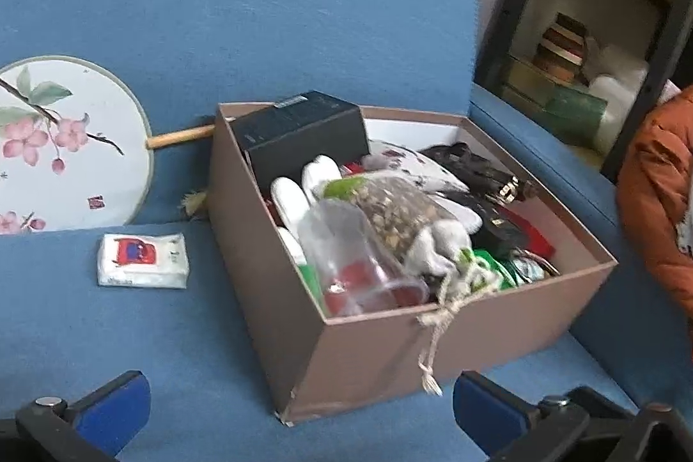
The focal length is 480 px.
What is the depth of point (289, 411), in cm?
30.7
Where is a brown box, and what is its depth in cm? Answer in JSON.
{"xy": [371, 356], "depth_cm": 28.6}
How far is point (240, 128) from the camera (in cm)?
38.4
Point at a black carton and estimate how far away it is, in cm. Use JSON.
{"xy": [307, 133], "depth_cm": 35.2}
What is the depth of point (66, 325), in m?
0.329
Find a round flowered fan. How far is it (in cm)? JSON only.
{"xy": [50, 143], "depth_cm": 37.9}
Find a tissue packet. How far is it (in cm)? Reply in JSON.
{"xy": [143, 261], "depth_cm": 37.7}
